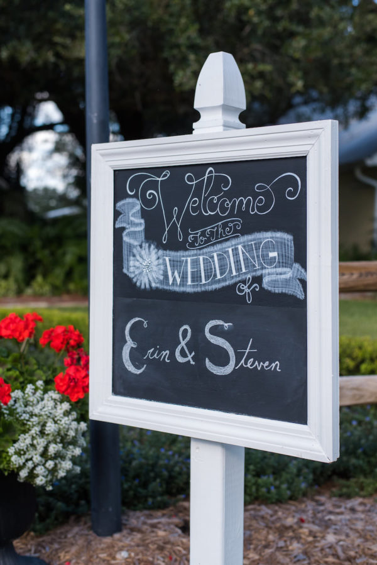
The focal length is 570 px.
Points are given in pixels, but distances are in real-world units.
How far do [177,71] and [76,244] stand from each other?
4.52 metres

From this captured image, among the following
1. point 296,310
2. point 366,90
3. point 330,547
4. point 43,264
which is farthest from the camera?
point 43,264

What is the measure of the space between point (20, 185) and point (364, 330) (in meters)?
10.0

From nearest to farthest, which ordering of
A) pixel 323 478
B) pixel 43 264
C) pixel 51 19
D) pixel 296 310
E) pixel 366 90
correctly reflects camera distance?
pixel 296 310
pixel 323 478
pixel 51 19
pixel 366 90
pixel 43 264

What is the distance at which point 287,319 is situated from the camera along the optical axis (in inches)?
67.5

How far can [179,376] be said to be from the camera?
1.92 metres

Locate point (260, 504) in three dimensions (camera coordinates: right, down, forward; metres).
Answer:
(0.38, 1.18, 3.01)

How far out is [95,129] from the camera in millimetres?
2648

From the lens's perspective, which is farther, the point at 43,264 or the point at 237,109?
the point at 43,264

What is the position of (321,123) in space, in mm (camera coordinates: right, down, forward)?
(379, -453, 1620)

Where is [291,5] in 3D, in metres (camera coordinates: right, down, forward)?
(1.32, -3.54, 7.27)

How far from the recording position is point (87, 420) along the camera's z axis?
2.82 m

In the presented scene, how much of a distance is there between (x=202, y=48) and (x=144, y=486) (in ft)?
19.8

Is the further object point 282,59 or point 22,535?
point 282,59

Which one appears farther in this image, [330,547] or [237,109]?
[330,547]

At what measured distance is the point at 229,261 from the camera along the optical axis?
5.96 feet

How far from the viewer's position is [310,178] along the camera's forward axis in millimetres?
1652

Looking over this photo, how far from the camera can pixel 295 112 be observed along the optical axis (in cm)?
1252

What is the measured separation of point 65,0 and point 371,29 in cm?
425

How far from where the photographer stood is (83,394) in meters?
2.40

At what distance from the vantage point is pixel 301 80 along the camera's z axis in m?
7.88

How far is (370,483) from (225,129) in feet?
7.27

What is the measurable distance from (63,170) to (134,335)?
18678mm
